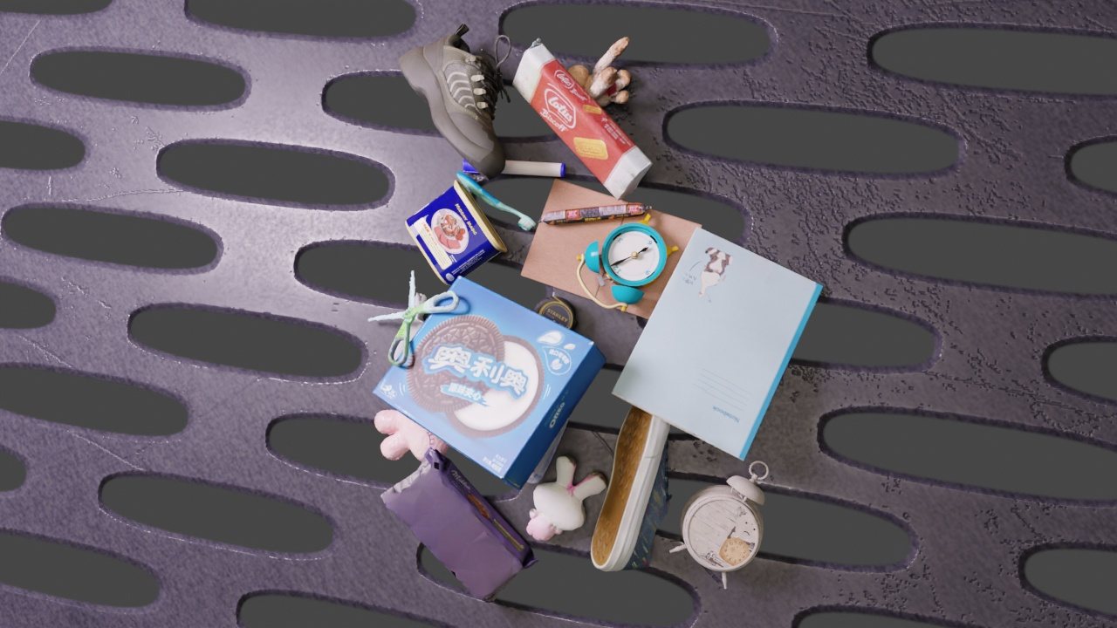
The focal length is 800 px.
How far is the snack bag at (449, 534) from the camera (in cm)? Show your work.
Opposite edges: (409, 475), (510, 580)
Actual span ≈ 19.0 cm
Span in pixels = √((510 − 409)² + (580 − 475)²) = 146 px
Depth = focal length × actual span / span in pixels = 800 × 19.0 / 146 = 104.1 cm
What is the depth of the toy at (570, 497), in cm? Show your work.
Opposite edges: (574, 460), (527, 533)
Actual span ≈ 11.4 cm
Span in pixels = √((574 − 527)² + (533 − 460)²) = 87 px
Depth = focal length × actual span / span in pixels = 800 × 11.4 / 87 = 104.8 cm
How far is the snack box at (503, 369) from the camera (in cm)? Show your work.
Opposite edges: (394, 342), (557, 440)
Actual span ≈ 23.9 cm
Span in pixels = √((557 − 394)² + (440 − 342)²) = 190 px
Depth = focal length × actual span / span in pixels = 800 × 23.9 / 190 = 100.6 cm
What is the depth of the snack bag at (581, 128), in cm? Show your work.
Opposite edges: (533, 41), (649, 168)
Actual span ≈ 22.7 cm
Span in pixels = √((649 − 533)² + (168 − 41)²) = 172 px
Depth = focal length × actual span / span in pixels = 800 × 22.7 / 172 = 105.6 cm
